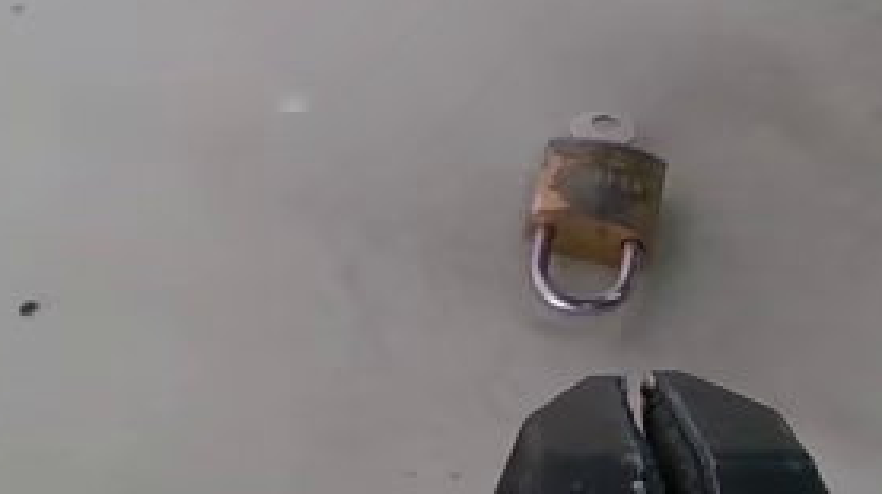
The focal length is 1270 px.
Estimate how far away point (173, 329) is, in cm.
21.6
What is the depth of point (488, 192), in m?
0.244
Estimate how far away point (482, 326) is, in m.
0.222
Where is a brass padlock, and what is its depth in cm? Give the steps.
Location: (593, 211)
Edge pixels: (534, 204), (657, 225)
Span in the image = sqrt((657 - 534)**2 + (225 - 204)**2) = 125 px
Physical span ~ 2.3 cm
Depth = focal length * physical span / span in the image = 1270 * 2.3 / 125 = 23.4 cm
